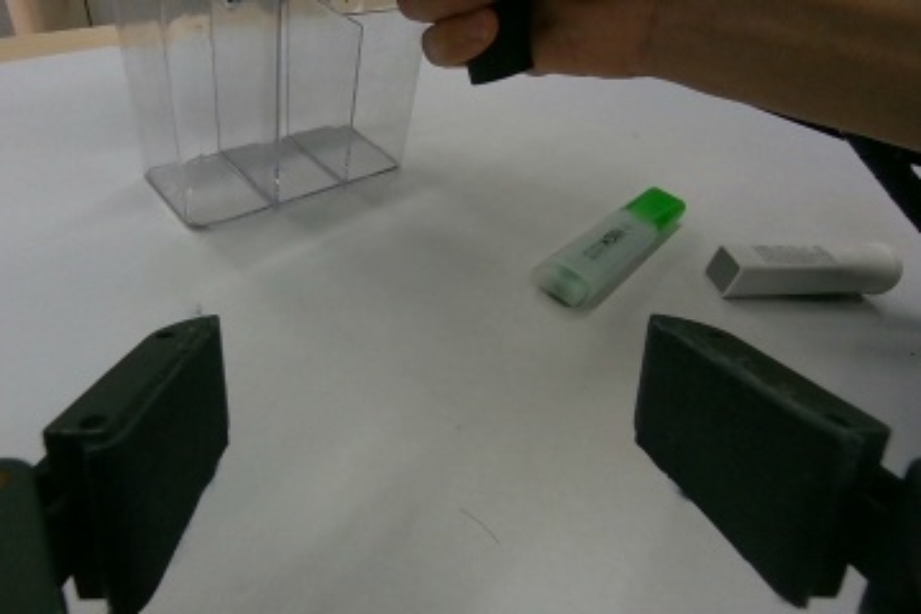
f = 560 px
### What width must the gripper clear to close on the white tube at (807, 269)? In cm, please.
2.4 centimetres.

### Actual length of the white tube at (807, 269), please. In cm, please.
9.5 centimetres.

### Camera-to-green-capped marker at (612, 244) range? In cm, please.
26.2 centimetres.

### How much distance lies between the green-capped marker at (612, 244) and the white tube at (807, 269), point to point? In cm, please.
9.1 centimetres.

